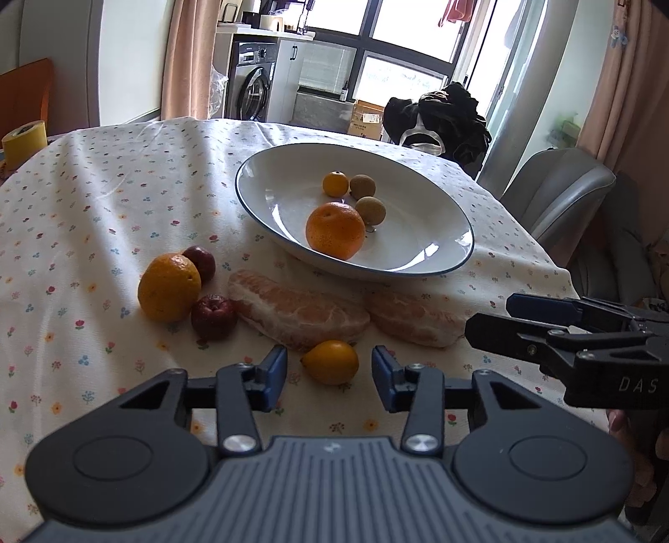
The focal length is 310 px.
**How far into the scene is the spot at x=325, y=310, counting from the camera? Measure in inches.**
Maybe 6.9 in.

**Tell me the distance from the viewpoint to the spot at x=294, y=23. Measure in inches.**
Approximately 74.6 in.

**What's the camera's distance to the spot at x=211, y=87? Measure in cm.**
I'd say 112.5 cm.

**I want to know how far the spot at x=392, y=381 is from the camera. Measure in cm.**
Close to 10.0 cm.

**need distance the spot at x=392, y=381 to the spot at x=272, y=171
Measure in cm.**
~23.2 cm

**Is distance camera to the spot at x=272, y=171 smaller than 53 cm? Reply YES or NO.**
YES

